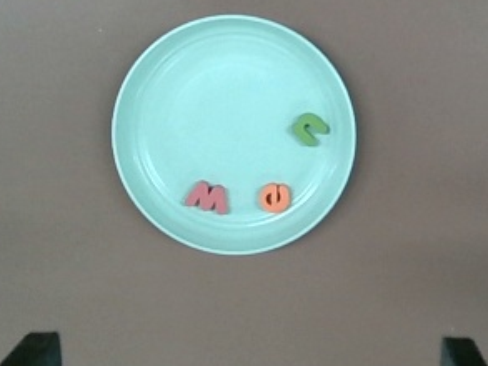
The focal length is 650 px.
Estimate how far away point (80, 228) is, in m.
0.56
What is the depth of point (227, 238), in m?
0.55
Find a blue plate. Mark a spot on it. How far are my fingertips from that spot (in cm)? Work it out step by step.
Where the fingertips would meet: at (256, 351), depth ≈ 16.4 cm
Blue plate: at (212, 102), depth ≈ 53.8 cm
Forward = object depth - fingertip depth = 53.8 - 16.4 = 37.4 cm
Right of the fingertips ≈ -6.1 cm
Down from the fingertips ≈ -7.2 cm
Distance = √(forward² + right² + down²) = √(37.4² + (-6.1)² + (-7.2)²) = 38.6 cm
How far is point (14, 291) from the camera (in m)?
0.57
